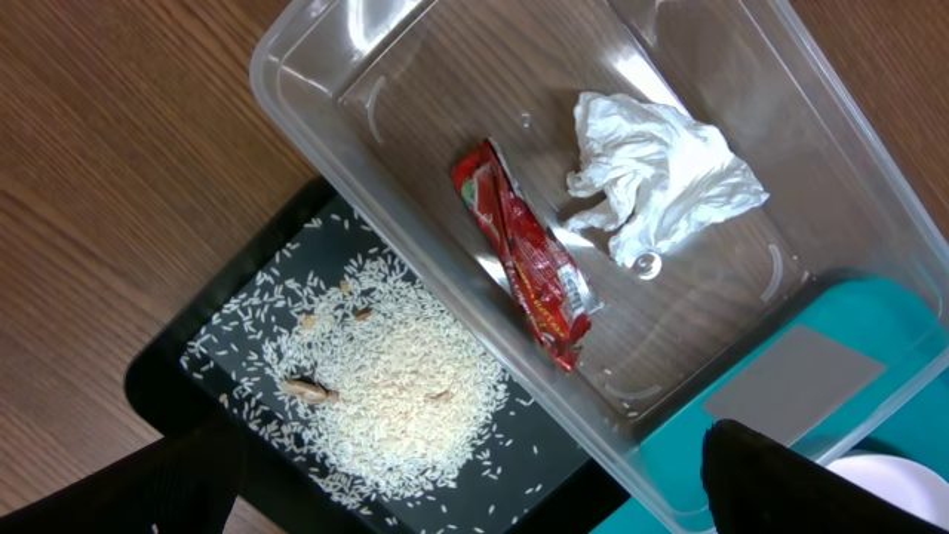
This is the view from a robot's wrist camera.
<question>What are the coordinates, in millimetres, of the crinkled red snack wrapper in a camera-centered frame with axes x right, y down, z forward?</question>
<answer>(47, 17, 291)</answer>
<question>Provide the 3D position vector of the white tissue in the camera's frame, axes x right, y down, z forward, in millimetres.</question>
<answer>(97, -50, 246)</answer>
